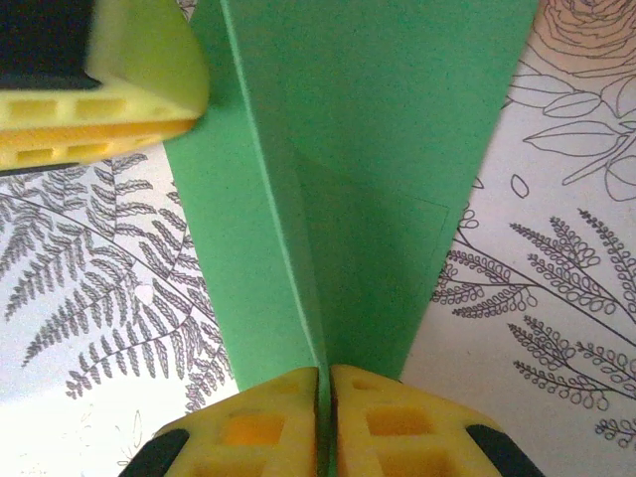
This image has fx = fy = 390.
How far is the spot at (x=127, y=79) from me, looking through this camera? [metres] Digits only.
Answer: 0.069
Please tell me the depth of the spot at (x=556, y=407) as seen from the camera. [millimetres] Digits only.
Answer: 80
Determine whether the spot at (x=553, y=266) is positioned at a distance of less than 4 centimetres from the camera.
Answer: no
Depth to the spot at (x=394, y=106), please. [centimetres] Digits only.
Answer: 9.5
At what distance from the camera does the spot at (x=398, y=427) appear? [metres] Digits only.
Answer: 0.071
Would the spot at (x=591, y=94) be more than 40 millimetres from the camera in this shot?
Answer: yes
